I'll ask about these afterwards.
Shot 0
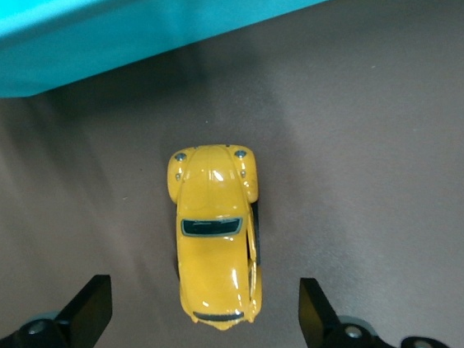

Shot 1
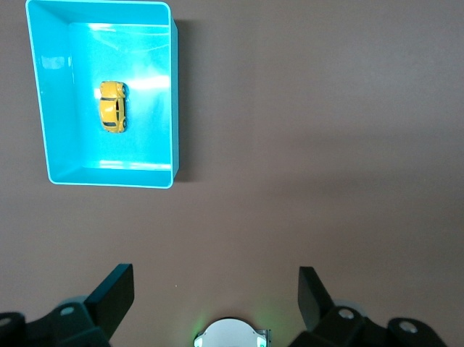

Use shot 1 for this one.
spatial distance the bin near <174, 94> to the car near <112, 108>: 13.4 centimeters
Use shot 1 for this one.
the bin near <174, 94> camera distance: 53.8 centimeters
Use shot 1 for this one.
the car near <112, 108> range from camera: 56.3 centimeters
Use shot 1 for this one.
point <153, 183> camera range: 54.9 centimeters
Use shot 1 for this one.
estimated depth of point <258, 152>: 61.4 centimeters
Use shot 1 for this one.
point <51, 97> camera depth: 52.6 centimeters
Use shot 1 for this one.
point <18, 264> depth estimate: 69.0 centimeters
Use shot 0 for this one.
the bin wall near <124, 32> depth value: 10.9 centimeters
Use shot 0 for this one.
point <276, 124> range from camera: 17.5 centimeters
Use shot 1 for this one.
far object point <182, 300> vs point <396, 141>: point <182, 300>
